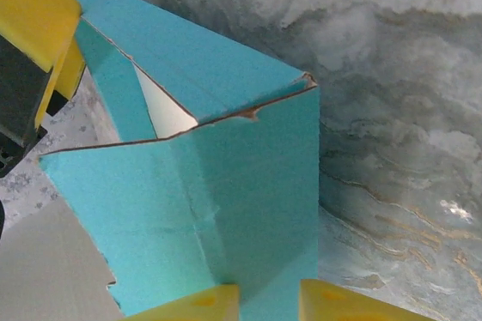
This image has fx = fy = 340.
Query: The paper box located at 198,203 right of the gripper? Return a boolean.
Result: False
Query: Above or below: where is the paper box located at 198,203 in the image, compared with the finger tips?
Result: Above
